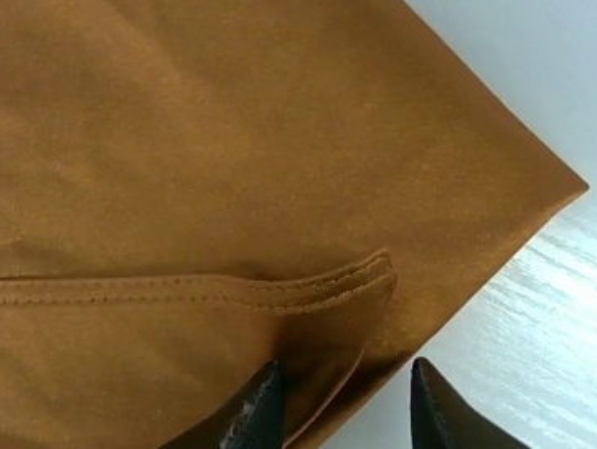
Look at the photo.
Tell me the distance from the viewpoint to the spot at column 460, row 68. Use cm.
16.7 centimeters
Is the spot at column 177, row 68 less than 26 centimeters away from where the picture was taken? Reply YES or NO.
YES
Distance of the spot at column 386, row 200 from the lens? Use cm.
16.4 centimeters
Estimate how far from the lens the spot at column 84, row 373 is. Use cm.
17.0 centimeters
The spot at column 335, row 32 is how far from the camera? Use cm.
17.3 centimeters
